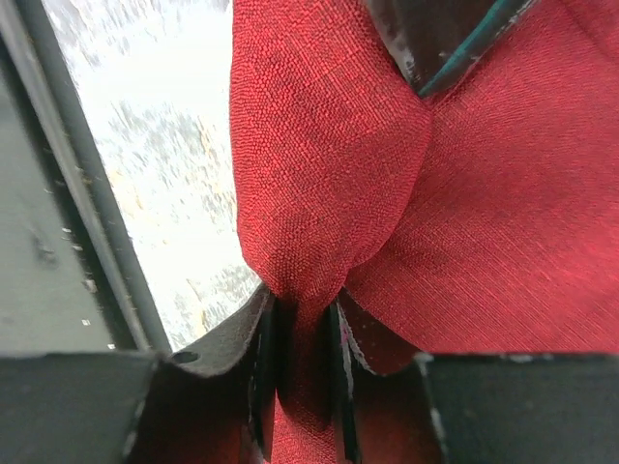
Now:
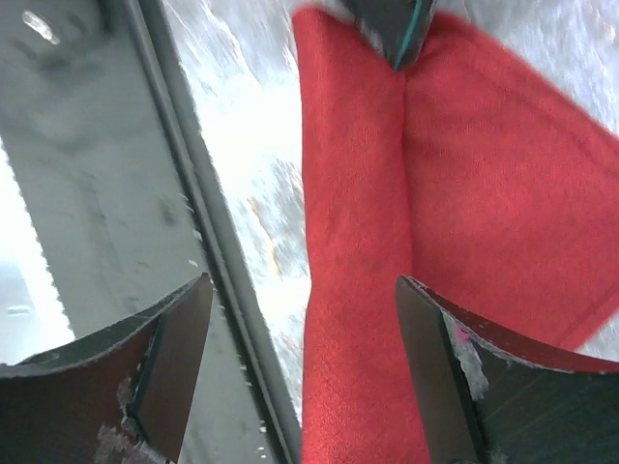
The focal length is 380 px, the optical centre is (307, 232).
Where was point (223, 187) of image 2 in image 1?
[128, 220]
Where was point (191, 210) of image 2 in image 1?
[78, 249]
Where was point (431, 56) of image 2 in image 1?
moved
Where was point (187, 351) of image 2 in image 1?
on the gripper
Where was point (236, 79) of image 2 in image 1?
[147, 54]
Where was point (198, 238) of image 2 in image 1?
[91, 289]
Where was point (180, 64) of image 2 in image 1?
[47, 12]
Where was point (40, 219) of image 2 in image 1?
out of view
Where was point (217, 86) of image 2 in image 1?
[114, 61]
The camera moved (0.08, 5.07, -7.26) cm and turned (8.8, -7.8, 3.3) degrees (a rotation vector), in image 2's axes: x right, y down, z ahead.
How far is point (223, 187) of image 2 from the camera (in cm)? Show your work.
In image 1: (128, 220)
Lens distortion: small
With the camera's turn undone = (128, 220) rotated by (-8.8, 7.8, -3.3) degrees = (188, 286)
Shift in y = 286 - 187 = 99 px
Pixels from centre = 286 - 232 = 54 px
Depth = (focal length * move down - pixels from centre * move ahead) / shift = (380 * 5.07 - 54 * (-7.26)) / 99 = (1926.6 - (-392.04)) / 99 = 2318.64 / 99 = 23.4 cm
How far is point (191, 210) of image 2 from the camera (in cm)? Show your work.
In image 1: (78, 249)
Lens distortion: small
With the camera's turn undone = (78, 249) rotated by (-8.8, 7.8, -3.3) degrees = (143, 316)
Shift in y = 316 - 210 = 106 px
Pixels from centre = 316 - 232 = 84 px
Depth = (focal length * move down - pixels from centre * move ahead) / shift = (380 * 5.07 - 84 * (-7.26)) / 106 = (1926.6 - (-609.84)) / 106 = 2536.44 / 106 = 23.9 cm
